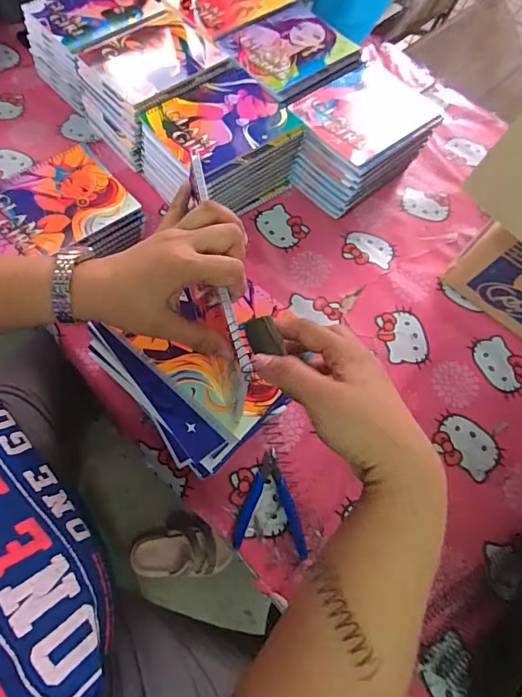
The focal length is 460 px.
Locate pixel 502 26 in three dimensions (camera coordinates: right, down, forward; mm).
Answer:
(691, -983, 1538)

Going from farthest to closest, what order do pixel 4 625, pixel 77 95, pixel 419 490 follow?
1. pixel 77 95
2. pixel 419 490
3. pixel 4 625

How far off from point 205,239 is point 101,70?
1.723ft

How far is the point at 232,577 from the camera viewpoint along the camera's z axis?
1139mm

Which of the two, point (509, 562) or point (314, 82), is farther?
point (314, 82)

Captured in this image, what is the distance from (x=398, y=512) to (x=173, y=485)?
13.07 inches

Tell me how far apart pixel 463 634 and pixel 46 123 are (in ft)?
3.067

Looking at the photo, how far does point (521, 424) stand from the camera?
0.698 metres

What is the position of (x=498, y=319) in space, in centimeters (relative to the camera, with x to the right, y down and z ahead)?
(32.1, -4.4, 74.7)

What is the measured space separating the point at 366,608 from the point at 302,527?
1.014 feet

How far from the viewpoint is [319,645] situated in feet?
0.925

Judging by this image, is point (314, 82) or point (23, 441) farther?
point (314, 82)

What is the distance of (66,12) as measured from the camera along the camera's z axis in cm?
68.5

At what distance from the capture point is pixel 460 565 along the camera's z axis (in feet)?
1.947

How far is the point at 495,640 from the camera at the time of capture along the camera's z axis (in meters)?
0.571

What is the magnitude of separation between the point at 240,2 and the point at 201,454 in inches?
30.96

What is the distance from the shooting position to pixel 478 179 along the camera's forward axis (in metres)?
0.588

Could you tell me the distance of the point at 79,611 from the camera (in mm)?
248

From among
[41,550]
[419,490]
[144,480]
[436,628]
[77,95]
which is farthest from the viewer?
[144,480]

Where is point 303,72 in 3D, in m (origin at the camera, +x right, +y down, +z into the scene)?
(0.052, -0.444, 0.744)

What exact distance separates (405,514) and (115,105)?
67.2cm

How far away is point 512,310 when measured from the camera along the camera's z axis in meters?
0.728

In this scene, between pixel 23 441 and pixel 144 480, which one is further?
pixel 144 480
